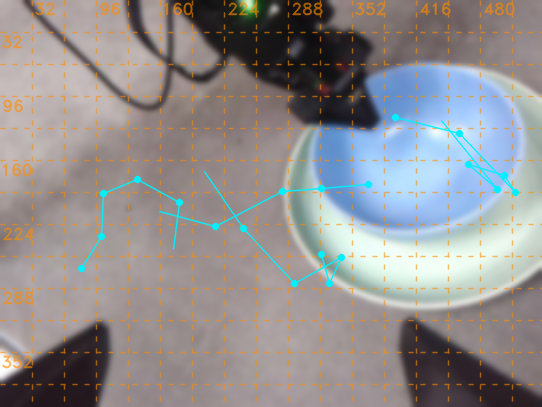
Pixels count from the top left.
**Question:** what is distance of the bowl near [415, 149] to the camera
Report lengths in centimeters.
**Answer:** Approximately 40.4 centimetres.

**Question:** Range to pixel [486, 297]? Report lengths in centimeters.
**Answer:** Approximately 31.2 centimetres.

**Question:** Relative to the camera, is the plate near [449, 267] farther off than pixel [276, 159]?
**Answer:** No.

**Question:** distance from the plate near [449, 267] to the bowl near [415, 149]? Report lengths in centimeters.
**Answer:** Approximately 10.3 centimetres.

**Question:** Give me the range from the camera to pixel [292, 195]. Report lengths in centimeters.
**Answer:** Approximately 39.6 centimetres.

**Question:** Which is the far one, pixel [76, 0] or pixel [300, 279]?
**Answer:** Pixel [76, 0].

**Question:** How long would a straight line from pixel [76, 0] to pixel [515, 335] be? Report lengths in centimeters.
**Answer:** Approximately 64.1 centimetres.

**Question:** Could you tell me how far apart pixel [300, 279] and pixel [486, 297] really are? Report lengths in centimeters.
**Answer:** Approximately 12.9 centimetres.

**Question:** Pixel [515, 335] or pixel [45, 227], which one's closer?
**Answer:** Pixel [515, 335].

